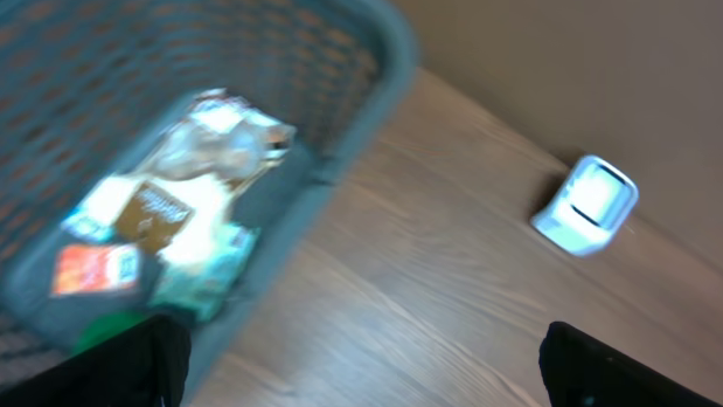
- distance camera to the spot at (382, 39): 308 mm.
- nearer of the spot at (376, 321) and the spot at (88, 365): The spot at (88, 365).
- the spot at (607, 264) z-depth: 618 mm.
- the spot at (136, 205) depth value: 436 mm.
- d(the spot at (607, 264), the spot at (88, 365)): 718 mm.
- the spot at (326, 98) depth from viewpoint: 407 mm.
